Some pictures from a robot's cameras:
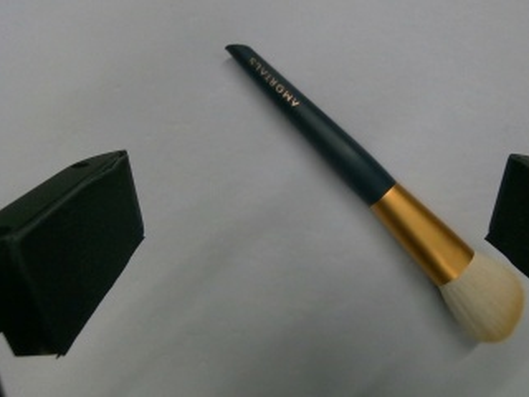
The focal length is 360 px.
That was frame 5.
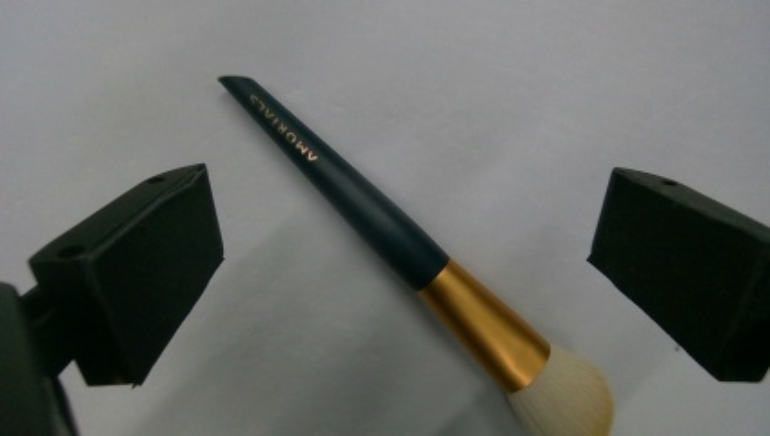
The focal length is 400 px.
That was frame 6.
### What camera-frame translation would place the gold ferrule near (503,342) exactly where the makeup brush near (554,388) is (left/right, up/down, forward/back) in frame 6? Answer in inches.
0.6 inches right, 0.6 inches down, 0.1 inches back

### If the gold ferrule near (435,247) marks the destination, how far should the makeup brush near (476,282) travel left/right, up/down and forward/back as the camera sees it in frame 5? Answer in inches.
0.6 inches left, 0.6 inches up, 0.1 inches forward

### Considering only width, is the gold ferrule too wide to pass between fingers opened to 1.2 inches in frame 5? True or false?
False

